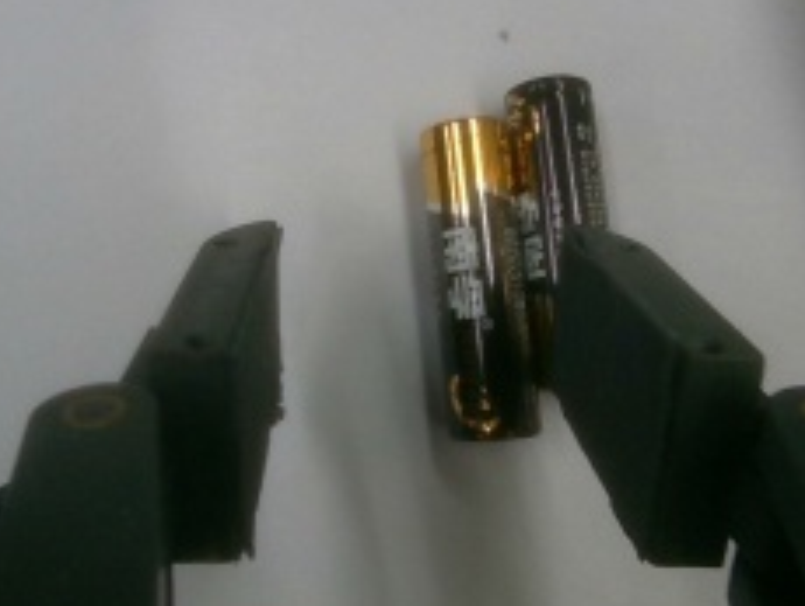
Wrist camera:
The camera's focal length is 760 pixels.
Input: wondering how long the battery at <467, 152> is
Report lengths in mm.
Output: 48 millimetres, roughly.
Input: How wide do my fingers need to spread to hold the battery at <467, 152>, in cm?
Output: 1.2 centimetres wide.
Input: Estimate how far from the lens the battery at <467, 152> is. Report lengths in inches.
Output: The battery at <467, 152> sits about 4.5 inches away.
